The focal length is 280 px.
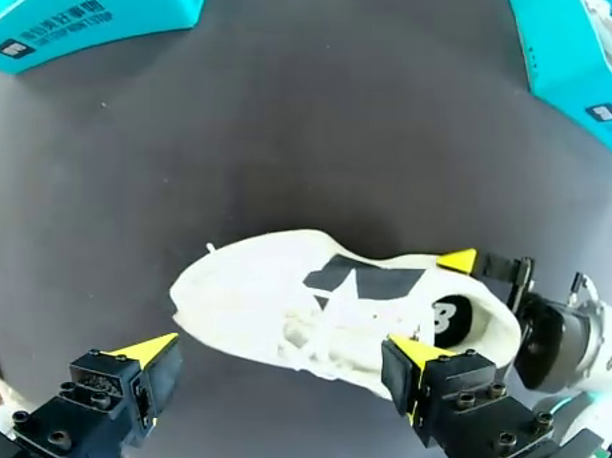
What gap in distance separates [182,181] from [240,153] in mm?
63

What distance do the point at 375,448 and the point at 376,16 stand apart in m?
0.53

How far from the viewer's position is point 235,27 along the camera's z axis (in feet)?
0.75

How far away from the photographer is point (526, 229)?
266 millimetres

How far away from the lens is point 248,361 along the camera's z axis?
0.27 meters

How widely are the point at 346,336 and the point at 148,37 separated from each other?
13.86 inches

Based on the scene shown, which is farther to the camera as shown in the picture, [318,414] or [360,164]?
[318,414]

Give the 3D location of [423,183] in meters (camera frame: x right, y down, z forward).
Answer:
(0.115, -0.045, 0.256)

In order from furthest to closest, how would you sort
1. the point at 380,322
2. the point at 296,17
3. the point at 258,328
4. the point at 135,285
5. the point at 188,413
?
the point at 188,413 → the point at 135,285 → the point at 296,17 → the point at 258,328 → the point at 380,322

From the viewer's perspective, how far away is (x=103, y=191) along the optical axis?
0.805 ft

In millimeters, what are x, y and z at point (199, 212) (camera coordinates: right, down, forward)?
(-100, -16, 253)

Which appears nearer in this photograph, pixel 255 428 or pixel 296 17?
pixel 296 17

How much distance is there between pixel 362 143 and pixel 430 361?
211 millimetres

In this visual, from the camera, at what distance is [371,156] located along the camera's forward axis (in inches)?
9.90

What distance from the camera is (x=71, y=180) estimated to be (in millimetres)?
242

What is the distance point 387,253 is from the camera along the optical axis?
263mm

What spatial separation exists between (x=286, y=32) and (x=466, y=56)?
203 mm

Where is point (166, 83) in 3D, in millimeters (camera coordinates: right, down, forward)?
(-140, -151, 234)

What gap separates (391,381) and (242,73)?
10.61 inches

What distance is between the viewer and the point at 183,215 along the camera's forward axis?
0.828ft

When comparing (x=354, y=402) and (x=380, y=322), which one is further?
(x=354, y=402)

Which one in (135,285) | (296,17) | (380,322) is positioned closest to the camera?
(380,322)

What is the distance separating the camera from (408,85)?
243 mm
